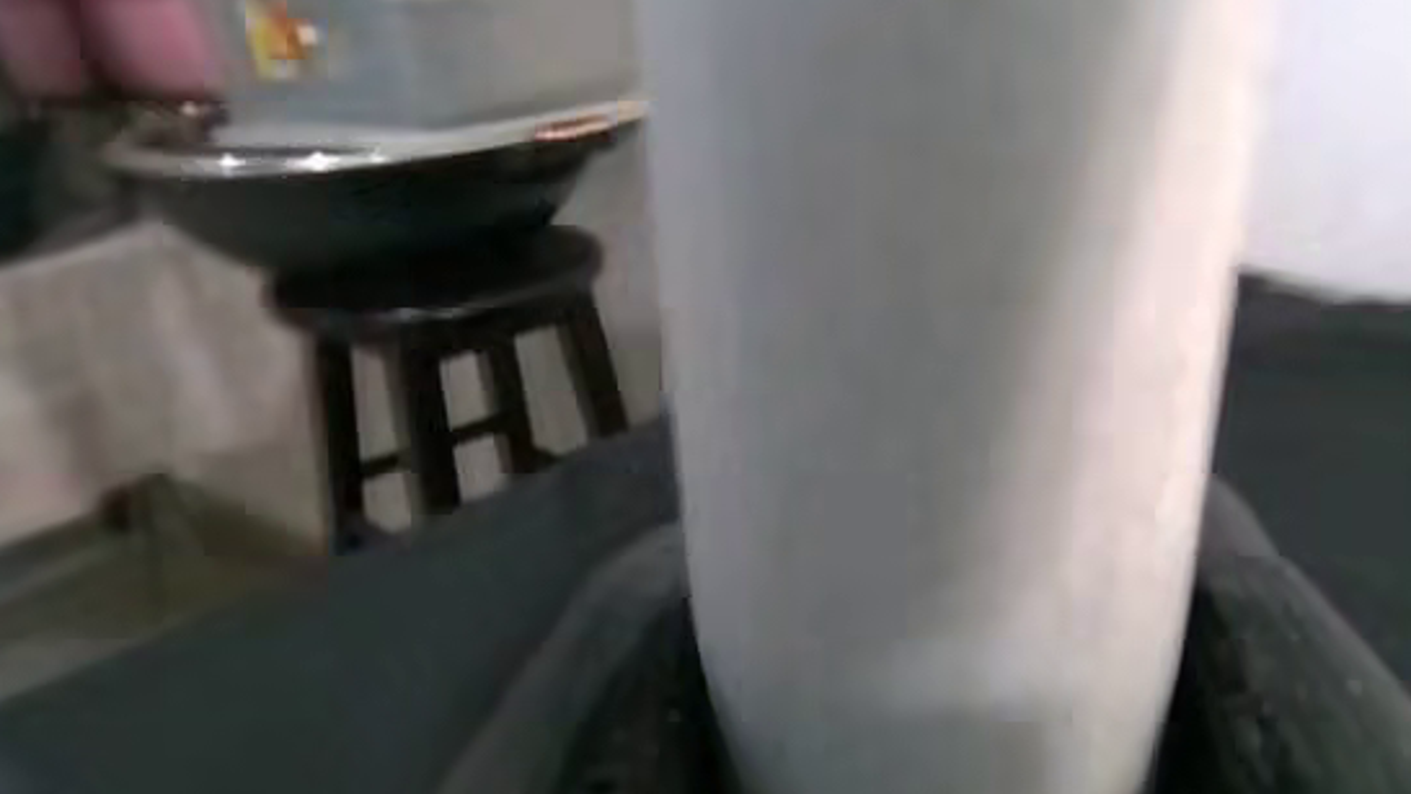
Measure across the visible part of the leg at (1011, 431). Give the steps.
Actual span: about 3.1 cm
Edges: (675, 431), (1213, 431)
Span in pixels = 1213 - 675 = 538 px
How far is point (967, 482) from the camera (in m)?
0.05
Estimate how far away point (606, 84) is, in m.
0.69
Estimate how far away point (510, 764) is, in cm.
6.3
